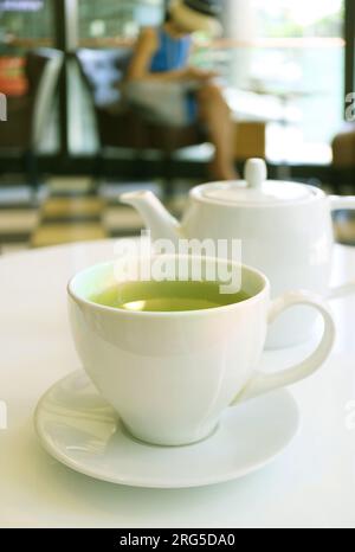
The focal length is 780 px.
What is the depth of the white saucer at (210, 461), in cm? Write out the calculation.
Edge pixels: (35, 413), (294, 436)
Actual span ~ 15.4 cm
Span in pixels = sqrt((294 - 35)**2 + (436 - 413)**2) = 260 px
Distance from the camera = focal length * actual span / span in pixels = 780 * 15.4 / 260 = 46.2 cm
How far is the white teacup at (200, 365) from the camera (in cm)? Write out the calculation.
Edge pixels: (73, 340), (334, 340)
Actual span ~ 14.9 cm
Span in pixels = 334 - 73 = 261 px
Distance from the camera = focal length * actual span / span in pixels = 780 * 14.9 / 261 = 44.5 cm
